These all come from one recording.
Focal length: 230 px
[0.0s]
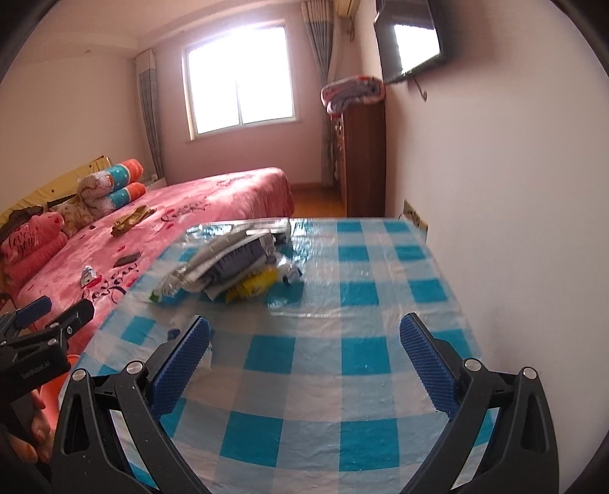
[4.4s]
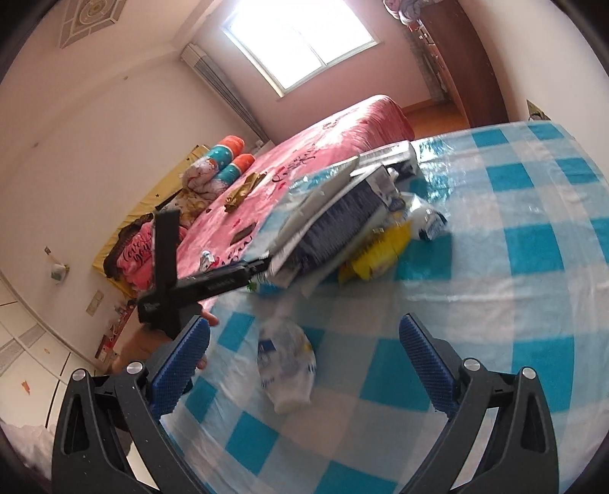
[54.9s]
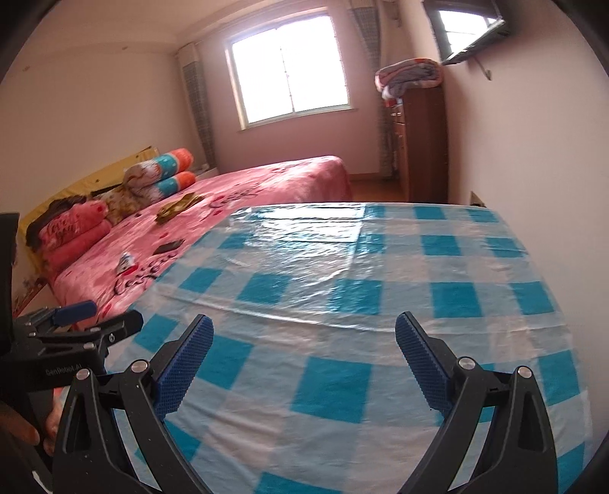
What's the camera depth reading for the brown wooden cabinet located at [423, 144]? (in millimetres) Close to 1311 mm.
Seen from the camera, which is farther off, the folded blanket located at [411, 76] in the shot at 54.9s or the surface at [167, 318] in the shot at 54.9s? I'd go with the folded blanket located at [411, 76] in the shot at 54.9s.
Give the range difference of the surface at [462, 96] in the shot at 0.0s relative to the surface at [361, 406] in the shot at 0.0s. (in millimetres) Depth difference is 288 mm.
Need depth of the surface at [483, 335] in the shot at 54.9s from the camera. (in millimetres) The depth is 165 mm.
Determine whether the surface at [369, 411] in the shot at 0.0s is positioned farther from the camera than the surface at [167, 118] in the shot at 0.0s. Nope.
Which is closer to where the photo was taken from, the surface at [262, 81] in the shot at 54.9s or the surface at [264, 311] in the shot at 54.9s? The surface at [264, 311] in the shot at 54.9s is nearer.
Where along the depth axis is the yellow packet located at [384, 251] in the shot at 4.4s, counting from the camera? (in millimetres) About 180 mm from the camera.
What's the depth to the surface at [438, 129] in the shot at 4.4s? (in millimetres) Its depth is about 1472 mm.
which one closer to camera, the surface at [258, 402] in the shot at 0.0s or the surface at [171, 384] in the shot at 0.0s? The surface at [171, 384] in the shot at 0.0s.
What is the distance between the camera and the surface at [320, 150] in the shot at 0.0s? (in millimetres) Looks like 2579 mm.
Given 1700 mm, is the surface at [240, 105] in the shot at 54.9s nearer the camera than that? Nope.
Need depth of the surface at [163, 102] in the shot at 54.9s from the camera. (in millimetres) The depth is 2176 mm.
